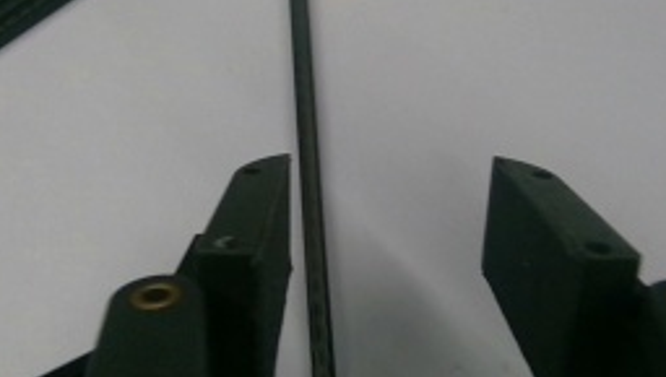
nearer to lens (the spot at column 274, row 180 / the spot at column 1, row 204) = the spot at column 274, row 180
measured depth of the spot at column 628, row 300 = 6.9 centimeters
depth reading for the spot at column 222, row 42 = 16.3 centimeters
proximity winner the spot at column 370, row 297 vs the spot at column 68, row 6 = the spot at column 370, row 297
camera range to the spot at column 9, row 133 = 15.4 centimeters
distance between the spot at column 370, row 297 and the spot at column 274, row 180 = 5.1 centimeters
